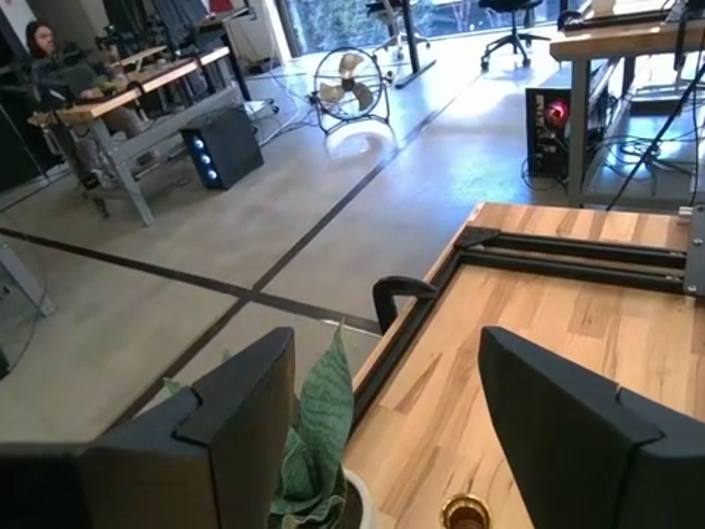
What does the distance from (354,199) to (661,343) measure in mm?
2593

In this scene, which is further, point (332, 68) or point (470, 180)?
point (332, 68)

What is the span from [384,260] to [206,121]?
1.960 meters

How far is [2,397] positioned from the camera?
7.419ft

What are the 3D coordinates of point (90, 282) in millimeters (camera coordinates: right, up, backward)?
(-1686, -118, -3016)

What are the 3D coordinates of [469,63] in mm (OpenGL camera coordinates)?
(1189, 2046, -4867)

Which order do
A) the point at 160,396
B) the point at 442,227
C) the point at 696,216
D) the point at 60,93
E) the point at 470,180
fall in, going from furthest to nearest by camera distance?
the point at 60,93
the point at 470,180
the point at 442,227
the point at 160,396
the point at 696,216

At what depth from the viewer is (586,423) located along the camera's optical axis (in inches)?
2.65

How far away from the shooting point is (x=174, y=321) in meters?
2.443

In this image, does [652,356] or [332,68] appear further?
[332,68]

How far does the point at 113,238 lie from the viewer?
346.9cm

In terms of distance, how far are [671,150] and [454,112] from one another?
1853 millimetres

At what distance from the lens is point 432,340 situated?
675 mm

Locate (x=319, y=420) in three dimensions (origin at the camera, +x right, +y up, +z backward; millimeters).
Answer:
(-27, -126, -380)

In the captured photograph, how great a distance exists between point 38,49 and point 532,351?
4.775 metres

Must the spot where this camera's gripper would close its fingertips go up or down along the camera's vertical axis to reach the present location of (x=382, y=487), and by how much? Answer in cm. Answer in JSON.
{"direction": "down", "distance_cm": 22.1}

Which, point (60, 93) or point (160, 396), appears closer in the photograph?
point (160, 396)

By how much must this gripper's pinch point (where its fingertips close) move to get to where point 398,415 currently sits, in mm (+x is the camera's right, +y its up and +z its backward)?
(48, -165, -475)

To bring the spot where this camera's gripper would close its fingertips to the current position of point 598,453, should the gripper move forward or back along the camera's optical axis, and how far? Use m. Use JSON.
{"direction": "back", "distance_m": 0.045}

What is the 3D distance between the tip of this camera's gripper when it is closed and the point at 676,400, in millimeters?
546

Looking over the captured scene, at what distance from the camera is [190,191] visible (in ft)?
12.770

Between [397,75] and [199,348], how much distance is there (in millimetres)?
3861

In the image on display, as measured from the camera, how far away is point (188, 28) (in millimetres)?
3676

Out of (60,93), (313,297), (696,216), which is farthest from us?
(60,93)

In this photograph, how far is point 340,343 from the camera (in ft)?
1.250

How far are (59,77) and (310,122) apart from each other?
2114 mm

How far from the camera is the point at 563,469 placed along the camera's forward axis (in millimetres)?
73
